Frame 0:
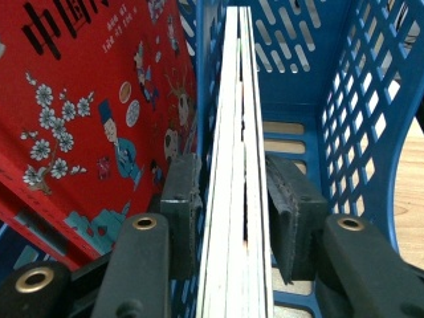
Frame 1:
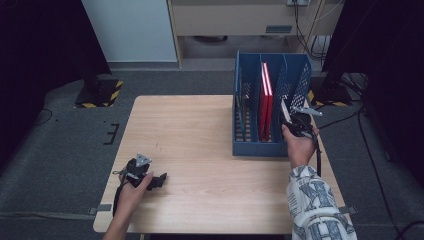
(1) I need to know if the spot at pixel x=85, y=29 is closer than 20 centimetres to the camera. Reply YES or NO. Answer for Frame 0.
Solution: YES
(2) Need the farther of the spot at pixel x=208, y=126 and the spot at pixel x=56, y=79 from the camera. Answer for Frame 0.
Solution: The spot at pixel x=208, y=126
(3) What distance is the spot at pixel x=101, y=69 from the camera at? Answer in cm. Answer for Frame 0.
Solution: 12 centimetres
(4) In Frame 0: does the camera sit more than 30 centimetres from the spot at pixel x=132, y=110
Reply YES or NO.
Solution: NO
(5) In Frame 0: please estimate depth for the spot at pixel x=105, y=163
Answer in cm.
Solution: 12 centimetres
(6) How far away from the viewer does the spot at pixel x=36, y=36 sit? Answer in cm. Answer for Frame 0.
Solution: 9 centimetres
